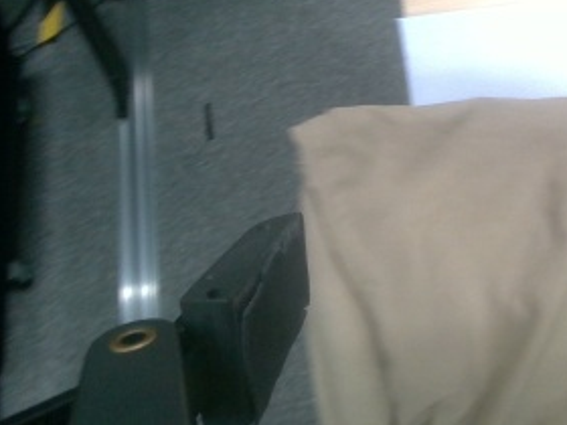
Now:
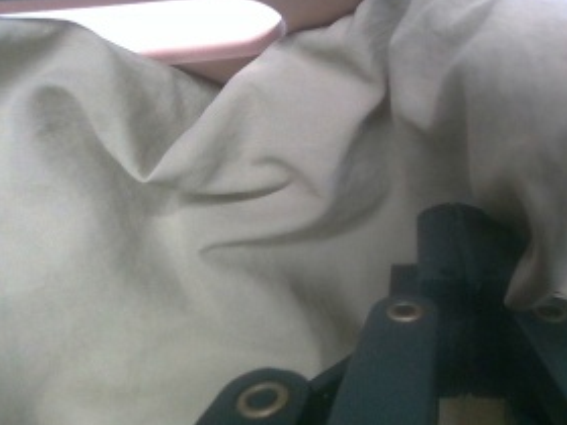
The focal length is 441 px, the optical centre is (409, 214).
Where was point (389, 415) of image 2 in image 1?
on the gripper
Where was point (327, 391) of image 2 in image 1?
on the gripper
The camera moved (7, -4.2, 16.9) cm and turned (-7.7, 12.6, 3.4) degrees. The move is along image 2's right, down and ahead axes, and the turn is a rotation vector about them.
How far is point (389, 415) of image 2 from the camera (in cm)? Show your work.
Same point in image 1: it moves with the camera, so can't triangulate
Depth by eye ≈ 5.2 cm
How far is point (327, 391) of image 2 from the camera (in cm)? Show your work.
Same point in image 1: it moves with the camera, so can't triangulate
Depth by eye ≈ 6.5 cm
